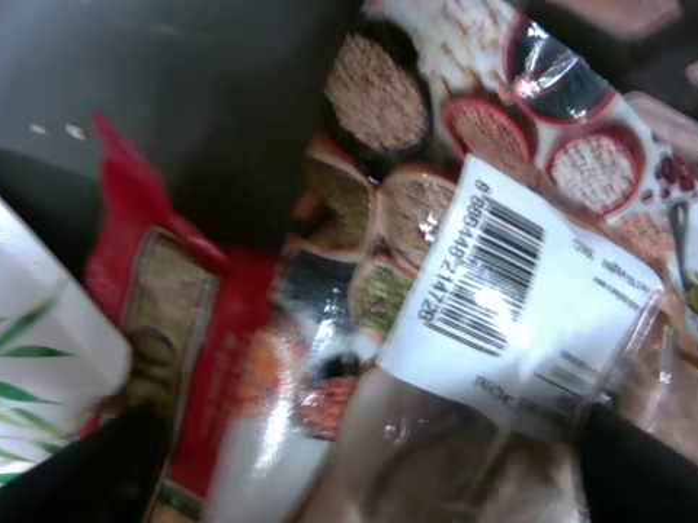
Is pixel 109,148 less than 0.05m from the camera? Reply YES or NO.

NO

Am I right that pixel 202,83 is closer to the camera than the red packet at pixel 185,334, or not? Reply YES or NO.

NO

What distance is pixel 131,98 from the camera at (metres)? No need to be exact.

About 0.11m

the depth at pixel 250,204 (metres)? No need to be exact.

About 0.12m

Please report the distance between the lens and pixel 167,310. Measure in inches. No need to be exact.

About 4in

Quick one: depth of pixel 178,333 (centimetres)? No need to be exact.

About 9cm

